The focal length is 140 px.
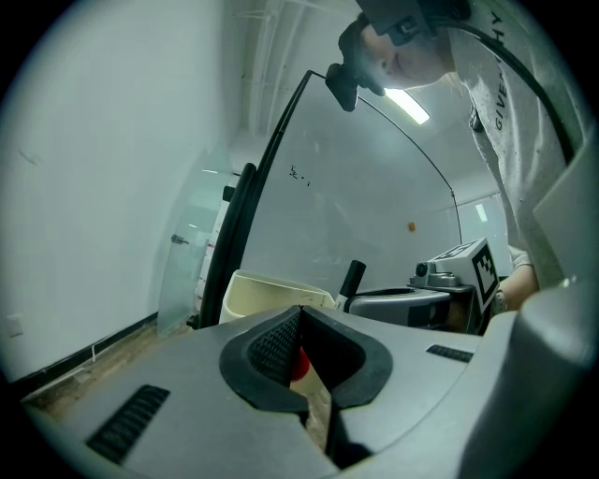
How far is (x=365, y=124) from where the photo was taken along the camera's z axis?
15.40 inches

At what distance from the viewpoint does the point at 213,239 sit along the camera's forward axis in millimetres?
2206

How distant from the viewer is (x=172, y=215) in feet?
4.327

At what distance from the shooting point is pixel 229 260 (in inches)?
7.73

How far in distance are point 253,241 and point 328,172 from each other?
216mm

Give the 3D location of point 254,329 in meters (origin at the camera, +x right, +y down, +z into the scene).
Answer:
(-0.025, 0.050, 0.067)

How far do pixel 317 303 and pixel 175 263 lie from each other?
2083 mm

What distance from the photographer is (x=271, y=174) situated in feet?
0.799

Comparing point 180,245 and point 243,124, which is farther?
point 243,124

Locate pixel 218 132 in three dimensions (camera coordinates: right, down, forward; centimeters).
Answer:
(-125.2, -165.0, 170.4)

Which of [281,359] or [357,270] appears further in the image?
[357,270]

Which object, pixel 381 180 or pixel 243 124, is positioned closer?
pixel 381 180

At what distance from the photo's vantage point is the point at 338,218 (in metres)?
0.277

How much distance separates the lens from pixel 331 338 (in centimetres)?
7.1

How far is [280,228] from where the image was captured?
0.233 metres

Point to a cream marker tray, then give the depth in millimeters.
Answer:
(262,288), 157 millimeters

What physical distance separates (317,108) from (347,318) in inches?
19.69

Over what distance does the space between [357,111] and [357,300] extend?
620mm
